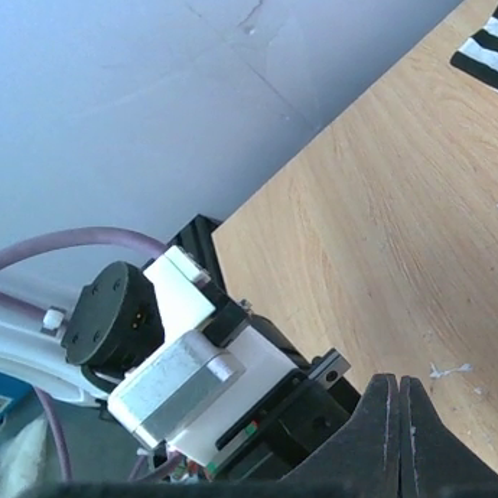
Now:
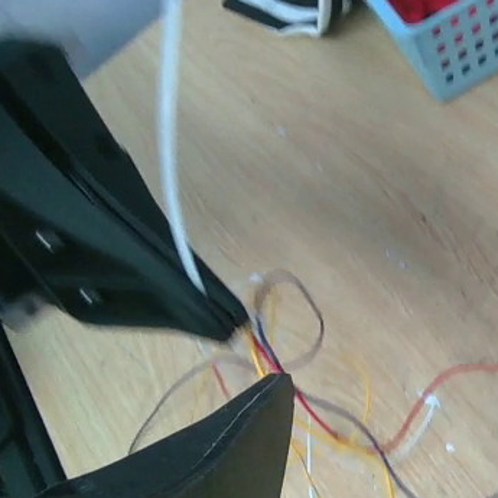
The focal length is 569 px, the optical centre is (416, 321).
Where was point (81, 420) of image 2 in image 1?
hidden
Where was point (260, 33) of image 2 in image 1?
[486, 93]
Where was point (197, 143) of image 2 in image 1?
[418, 210]
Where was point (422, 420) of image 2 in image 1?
out of view
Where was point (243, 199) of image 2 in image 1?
[459, 279]
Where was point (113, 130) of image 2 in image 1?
[344, 187]
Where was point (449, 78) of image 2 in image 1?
out of view
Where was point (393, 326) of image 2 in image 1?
out of view
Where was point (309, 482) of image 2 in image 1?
out of view
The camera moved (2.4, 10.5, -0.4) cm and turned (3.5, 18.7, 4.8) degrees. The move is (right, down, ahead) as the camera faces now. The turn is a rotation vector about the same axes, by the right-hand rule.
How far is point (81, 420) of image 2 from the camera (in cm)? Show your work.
Same point in image 1: hidden, so can't triangulate
Depth ≈ 45.3 cm
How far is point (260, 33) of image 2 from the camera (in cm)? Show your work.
Same point in image 1: (486, 93)
Lens distortion: small
With the camera's turn undone = (486, 93) rotated by (-3.5, -18.7, -4.8) degrees = (281, 132)
Parallax in y = 132 − 33 = 99 px
Pixels from centre = 132 − 321 = -189 px
Depth = (focal length × move down − pixels from centre × move ahead) ÷ parallax = (569 × 10.5 − (-189) × (-0.4)) ÷ 99 = (5974.5 − 75.6) ÷ 99 = 5898.9 ÷ 99 = 59.6 cm
